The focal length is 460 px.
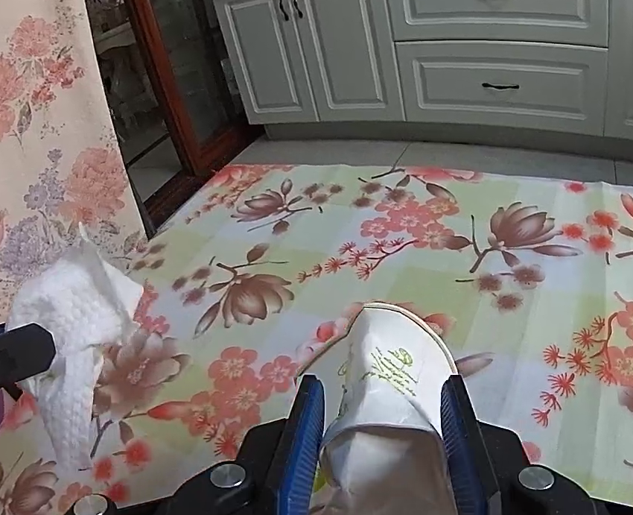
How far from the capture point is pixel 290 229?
36.3cm

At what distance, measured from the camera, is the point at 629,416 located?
0.561 ft

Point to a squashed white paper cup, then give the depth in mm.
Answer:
(386,435), 102 mm

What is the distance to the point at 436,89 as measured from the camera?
1.527 meters

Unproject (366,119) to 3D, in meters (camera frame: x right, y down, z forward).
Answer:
(0.186, -0.548, 1.762)

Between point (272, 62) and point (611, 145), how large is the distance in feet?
4.422

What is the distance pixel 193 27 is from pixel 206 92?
332 millimetres

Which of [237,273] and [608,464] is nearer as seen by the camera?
[608,464]

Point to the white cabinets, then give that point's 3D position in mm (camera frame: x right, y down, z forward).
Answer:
(498, 40), at (570, -721, 1299)

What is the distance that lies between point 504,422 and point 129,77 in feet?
7.352

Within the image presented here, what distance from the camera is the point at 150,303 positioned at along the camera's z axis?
0.340m

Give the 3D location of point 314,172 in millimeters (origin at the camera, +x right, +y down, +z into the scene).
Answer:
(-3, -79, 424)

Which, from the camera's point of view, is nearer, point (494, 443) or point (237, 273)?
point (494, 443)

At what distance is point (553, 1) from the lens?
112.0 centimetres

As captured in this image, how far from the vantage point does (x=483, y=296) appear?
0.843 ft

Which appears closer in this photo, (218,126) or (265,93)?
(265,93)

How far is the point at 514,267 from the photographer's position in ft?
0.877

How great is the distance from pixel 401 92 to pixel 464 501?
168.6 cm

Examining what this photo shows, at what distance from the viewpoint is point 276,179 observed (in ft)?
1.427
